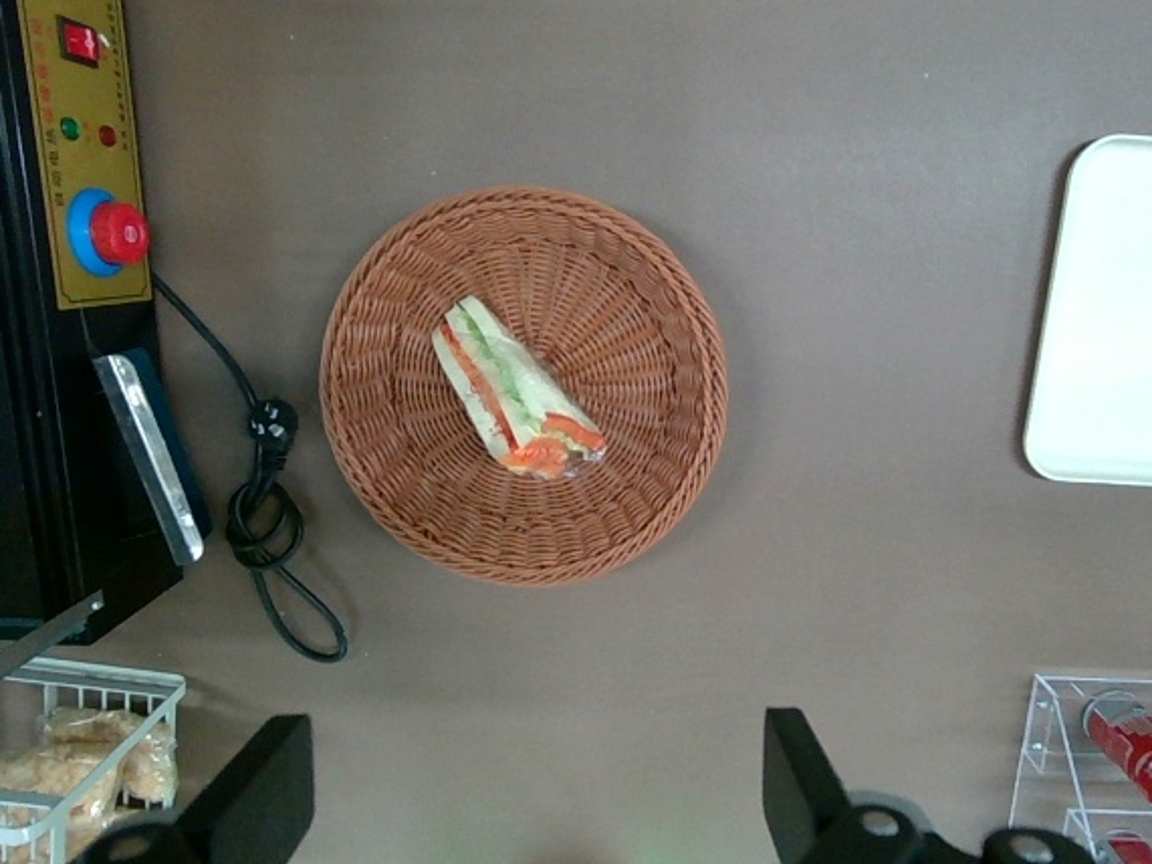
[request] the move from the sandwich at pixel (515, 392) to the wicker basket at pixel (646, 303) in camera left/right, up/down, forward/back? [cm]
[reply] 8.6 cm to the right, then 6.8 cm up, then 6.9 cm forward
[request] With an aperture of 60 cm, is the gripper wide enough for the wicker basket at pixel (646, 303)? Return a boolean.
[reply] true
